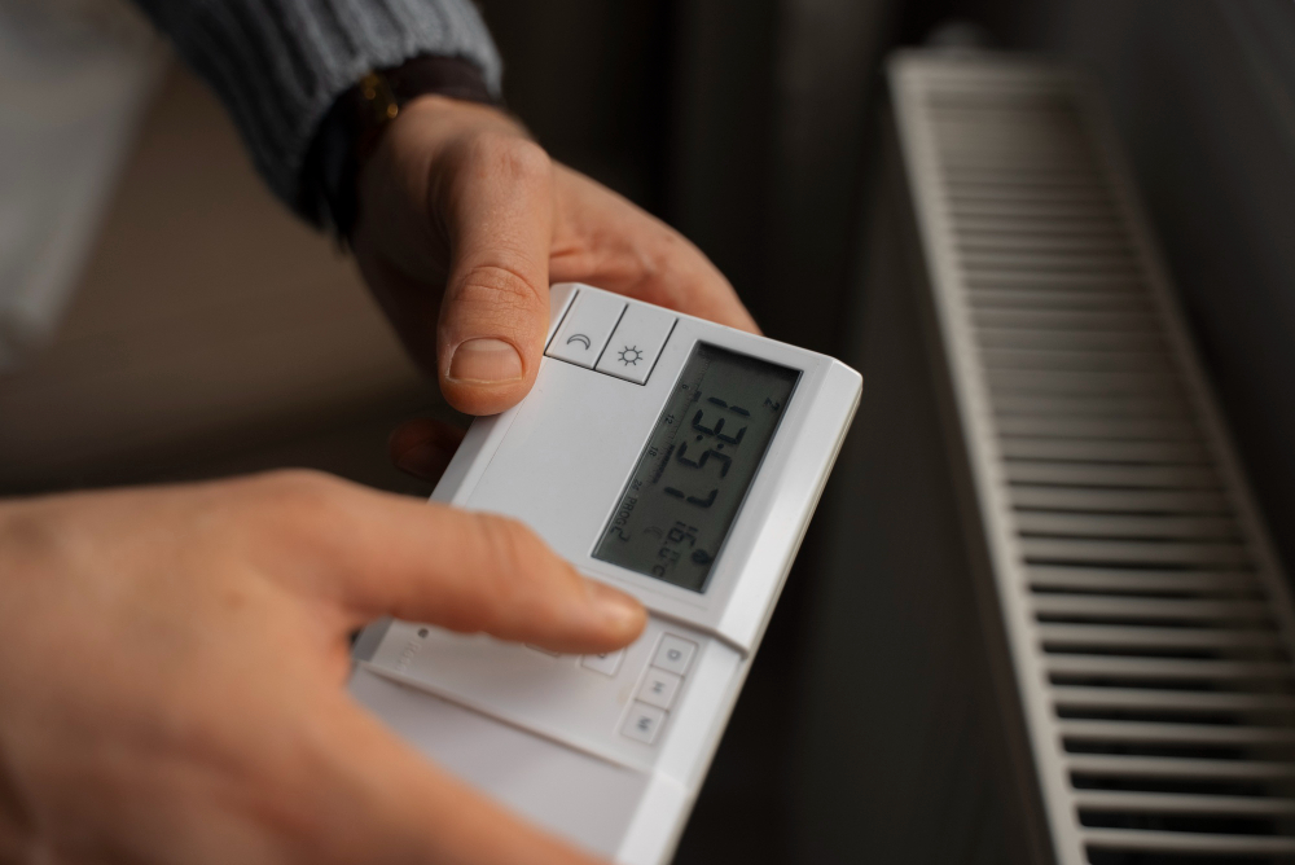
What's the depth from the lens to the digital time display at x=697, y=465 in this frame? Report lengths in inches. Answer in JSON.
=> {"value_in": 12.4}
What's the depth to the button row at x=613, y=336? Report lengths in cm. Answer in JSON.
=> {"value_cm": 33.2}
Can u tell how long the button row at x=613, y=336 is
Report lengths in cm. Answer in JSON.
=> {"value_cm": 2.8}
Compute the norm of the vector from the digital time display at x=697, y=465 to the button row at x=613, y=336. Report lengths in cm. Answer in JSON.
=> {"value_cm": 4.2}
